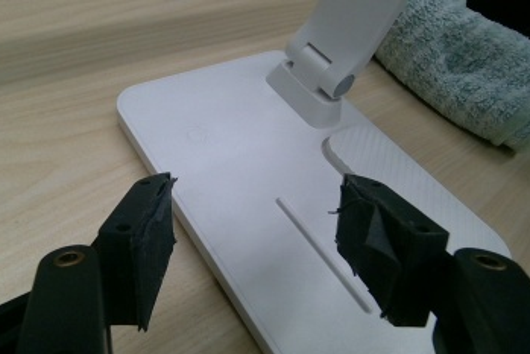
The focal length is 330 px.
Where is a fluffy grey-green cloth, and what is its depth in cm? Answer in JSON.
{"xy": [470, 64], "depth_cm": 23.5}
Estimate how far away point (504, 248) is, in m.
0.162
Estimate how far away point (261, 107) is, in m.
0.177
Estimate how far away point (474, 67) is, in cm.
23.5
